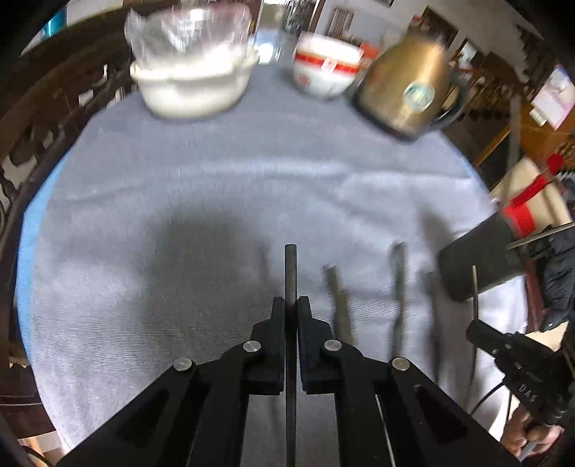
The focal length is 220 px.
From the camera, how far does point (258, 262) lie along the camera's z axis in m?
0.17

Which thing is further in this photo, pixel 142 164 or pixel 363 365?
pixel 142 164

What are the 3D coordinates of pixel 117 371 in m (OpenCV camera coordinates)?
(-0.128, 0.094, 0.109)

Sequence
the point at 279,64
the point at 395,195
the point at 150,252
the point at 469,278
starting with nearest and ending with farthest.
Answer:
the point at 150,252 → the point at 469,278 → the point at 395,195 → the point at 279,64

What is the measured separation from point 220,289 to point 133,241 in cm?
8.8

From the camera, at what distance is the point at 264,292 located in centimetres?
16.4

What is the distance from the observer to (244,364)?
6.7 centimetres

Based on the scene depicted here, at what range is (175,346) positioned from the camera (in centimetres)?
13.1

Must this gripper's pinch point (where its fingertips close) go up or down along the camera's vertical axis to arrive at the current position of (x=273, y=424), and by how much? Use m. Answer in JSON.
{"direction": "down", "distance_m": 0.094}

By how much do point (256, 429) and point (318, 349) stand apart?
10.8 cm

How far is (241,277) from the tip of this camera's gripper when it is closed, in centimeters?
5.0

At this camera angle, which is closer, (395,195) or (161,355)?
(161,355)

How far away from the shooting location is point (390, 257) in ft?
0.67

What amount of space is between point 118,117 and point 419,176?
475mm

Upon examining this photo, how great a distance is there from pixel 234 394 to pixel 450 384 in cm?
24.8

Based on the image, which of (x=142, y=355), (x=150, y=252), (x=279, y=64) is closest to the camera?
(x=142, y=355)

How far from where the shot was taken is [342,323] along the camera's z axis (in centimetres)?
16.6

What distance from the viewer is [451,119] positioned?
30.0 centimetres

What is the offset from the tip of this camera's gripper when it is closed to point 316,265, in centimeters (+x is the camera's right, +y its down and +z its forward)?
(2.5, -1.9, 5.3)

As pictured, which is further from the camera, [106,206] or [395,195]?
[395,195]

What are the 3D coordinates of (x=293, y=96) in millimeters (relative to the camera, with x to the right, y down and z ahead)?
(11, -255, 308)

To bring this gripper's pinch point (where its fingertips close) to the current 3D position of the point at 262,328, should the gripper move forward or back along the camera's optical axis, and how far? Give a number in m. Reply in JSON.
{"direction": "back", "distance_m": 0.042}

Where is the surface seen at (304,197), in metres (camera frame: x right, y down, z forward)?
(0.017, -0.049, 0.211)

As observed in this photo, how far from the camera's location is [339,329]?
0.534ft

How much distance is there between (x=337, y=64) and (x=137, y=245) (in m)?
0.36

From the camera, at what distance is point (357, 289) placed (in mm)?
182

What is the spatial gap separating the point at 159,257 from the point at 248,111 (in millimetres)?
228
